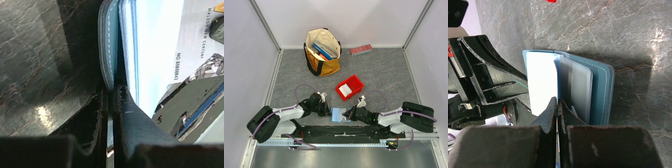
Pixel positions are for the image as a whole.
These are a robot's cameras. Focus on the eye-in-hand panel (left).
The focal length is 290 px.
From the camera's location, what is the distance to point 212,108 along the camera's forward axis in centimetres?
31.4

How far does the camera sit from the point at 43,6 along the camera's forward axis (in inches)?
4.01

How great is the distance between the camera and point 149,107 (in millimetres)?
165

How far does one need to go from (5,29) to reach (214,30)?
11.9 cm

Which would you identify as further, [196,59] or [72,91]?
[196,59]

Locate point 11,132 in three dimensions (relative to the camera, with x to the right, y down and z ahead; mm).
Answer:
(-43, 21, 125)

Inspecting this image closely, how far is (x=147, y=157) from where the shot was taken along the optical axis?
35mm

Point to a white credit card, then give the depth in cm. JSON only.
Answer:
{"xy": [219, 12], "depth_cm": 16.0}

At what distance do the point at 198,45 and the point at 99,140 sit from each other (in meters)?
0.116

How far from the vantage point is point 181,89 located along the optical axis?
0.771 feet

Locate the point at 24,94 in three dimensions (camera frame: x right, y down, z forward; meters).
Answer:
(-0.036, 0.004, 0.118)

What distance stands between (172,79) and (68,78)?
0.074 meters

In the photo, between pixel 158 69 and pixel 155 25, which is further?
pixel 158 69

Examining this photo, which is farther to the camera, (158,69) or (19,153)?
(158,69)

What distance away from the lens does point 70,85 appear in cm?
13.6

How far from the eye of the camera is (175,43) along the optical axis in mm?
161

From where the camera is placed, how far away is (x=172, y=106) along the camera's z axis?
239mm

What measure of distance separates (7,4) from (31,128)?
62mm
